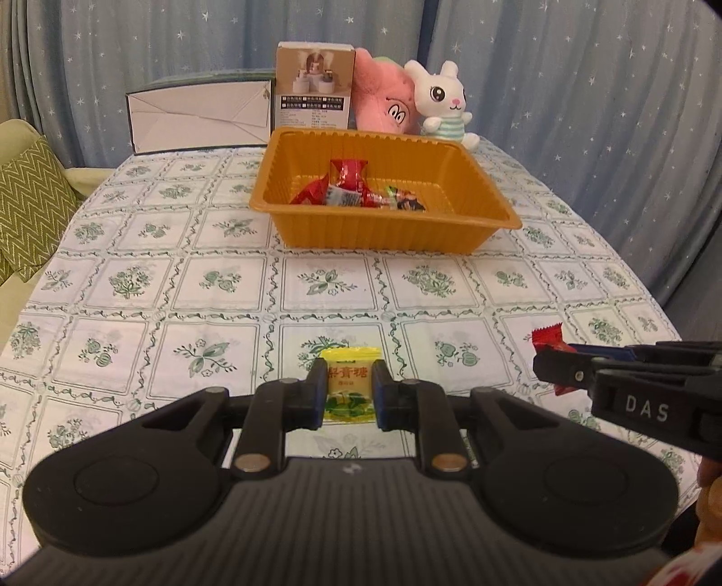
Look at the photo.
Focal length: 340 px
[INFO] less depth (the spot at (583, 444) vs the spot at (180, 26)): The spot at (583, 444)
[INFO] less depth (the spot at (270, 438) vs the spot at (400, 106)): The spot at (270, 438)
[INFO] nearest pick (the spot at (275, 310), the spot at (241, 217)): The spot at (275, 310)
[INFO] the spot at (478, 303) range from camera: 0.307 m
[INFO] the spot at (583, 444) to the spot at (478, 303) straight line: 0.262 m
